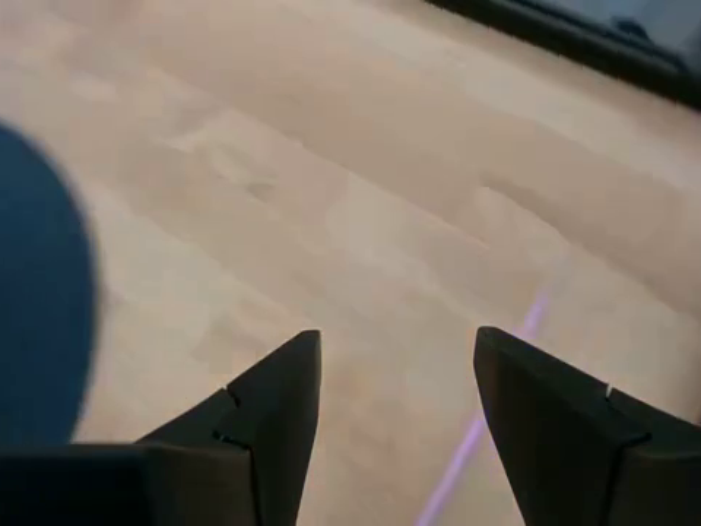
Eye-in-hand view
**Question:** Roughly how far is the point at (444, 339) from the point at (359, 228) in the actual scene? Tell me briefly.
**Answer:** That's roughly 81 millimeters.

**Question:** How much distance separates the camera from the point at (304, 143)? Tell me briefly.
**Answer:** It's roughly 307 millimeters from the lens.

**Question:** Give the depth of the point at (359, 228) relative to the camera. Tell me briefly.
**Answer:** Around 278 millimeters.

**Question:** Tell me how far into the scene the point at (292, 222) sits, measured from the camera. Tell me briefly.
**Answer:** Close to 283 millimeters.

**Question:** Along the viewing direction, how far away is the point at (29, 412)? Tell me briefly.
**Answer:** Depth: 241 millimeters.

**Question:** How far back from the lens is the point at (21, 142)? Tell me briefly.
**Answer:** Maybe 322 millimeters.

